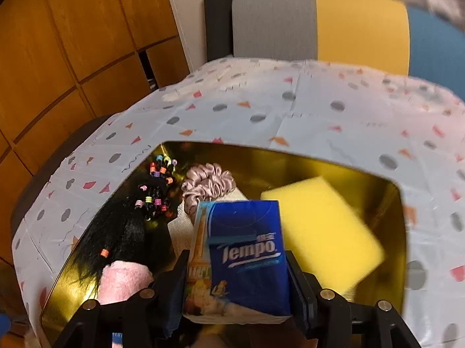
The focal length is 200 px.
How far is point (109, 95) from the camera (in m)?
0.759
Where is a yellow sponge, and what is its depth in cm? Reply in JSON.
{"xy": [324, 231], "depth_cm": 14.3}
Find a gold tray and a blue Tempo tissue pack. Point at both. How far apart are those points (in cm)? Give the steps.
Gold tray: pixel (304, 158), depth ≈ 18.4 cm
Blue Tempo tissue pack: pixel (248, 254), depth ≈ 10.5 cm
Gap across the image ≈ 9.0 cm
Depth gap = 18.4 − 10.5 = 7.9 cm
Distance = √(gap across the image² + depth gap²) = √(9.0² + 7.9²) = 12.0 cm
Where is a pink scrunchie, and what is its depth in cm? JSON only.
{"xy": [208, 181], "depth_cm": 18.2}
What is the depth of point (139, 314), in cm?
6.3
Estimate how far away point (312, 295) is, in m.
0.075
